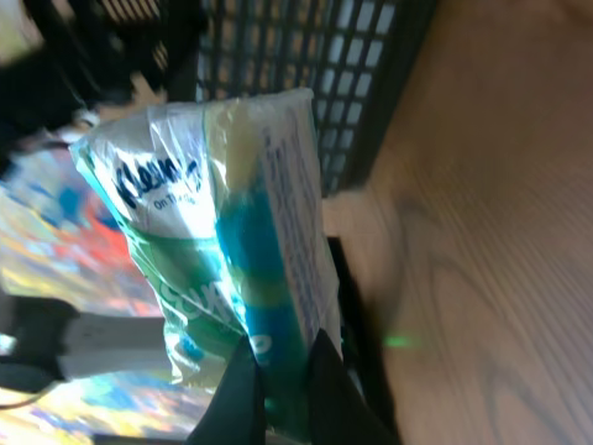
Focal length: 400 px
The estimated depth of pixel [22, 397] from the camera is 0.428 m.
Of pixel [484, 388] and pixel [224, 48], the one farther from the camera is pixel [224, 48].
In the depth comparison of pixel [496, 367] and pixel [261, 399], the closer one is pixel [261, 399].
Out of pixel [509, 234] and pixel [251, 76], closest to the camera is pixel [509, 234].
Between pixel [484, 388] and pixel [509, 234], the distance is 0.116 m.
